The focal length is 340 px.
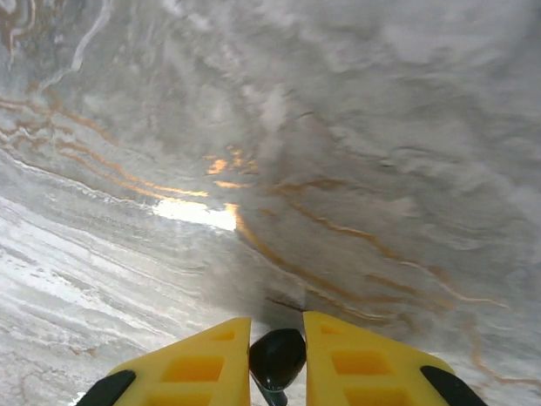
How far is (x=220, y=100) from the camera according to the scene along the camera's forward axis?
3.02 inches

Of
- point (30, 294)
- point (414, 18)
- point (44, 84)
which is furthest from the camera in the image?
point (30, 294)

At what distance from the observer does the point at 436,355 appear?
9.2cm

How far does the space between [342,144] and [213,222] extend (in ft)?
0.129

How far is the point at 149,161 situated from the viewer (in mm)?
87

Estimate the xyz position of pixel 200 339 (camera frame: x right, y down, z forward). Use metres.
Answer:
(-0.016, 0.031, 0.077)

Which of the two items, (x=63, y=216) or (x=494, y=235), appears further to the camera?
(x=63, y=216)

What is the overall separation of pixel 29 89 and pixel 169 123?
0.039m

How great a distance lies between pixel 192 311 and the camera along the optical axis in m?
0.106

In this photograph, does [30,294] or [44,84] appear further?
[30,294]

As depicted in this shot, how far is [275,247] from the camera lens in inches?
3.53

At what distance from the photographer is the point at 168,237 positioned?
0.096m

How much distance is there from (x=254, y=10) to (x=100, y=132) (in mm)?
49

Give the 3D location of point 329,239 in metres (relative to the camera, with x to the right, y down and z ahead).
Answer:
(0.015, 0.009, 0.085)

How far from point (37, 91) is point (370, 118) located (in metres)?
0.083

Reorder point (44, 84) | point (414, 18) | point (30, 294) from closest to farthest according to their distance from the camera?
point (414, 18)
point (44, 84)
point (30, 294)

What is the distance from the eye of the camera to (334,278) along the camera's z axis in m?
0.089

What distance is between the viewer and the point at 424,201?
76 millimetres

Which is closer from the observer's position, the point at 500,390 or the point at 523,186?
the point at 523,186

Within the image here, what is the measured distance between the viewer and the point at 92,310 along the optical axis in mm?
117

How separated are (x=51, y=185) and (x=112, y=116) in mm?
32

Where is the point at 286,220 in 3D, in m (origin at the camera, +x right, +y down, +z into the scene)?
(0.004, 0.004, 0.086)
